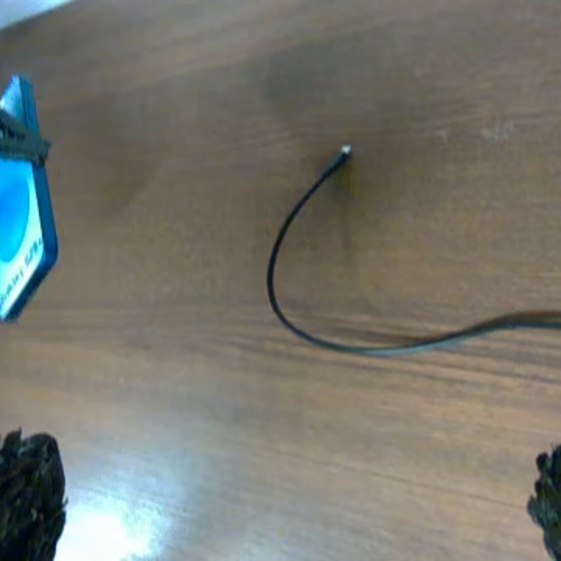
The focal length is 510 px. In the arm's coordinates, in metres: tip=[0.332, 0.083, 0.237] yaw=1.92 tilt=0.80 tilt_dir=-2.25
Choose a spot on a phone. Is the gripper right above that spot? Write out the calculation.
Phone: pixel (21, 211)
Where the gripper would land: (503, 419)
Error right in the picture ~ -0.237 m
Error up in the picture ~ 0.120 m
Picture right, in the arm's axes = (cos(yaw), sin(yaw)) = (cos(1.92), sin(1.92)) = (-0.342, 0.940)
Picture up, in the arm's axes = (-sin(yaw), cos(yaw)) = (-0.940, -0.342)
Move = error right * picture right + error up * picture up = -0.237 * (-0.342, 0.940) + 0.120 * (-0.940, -0.342) = (-0.032, -0.264) m
Goal = tip + move = (0.332, 0.083) + (-0.032, -0.264) = (0.300, -0.181) m
Length of the move = sqrt((-0.032)**2 + (-0.264)**2) = 0.266 m
Lined up (within 0.02 m)? 0.266 >= 0.02, so no
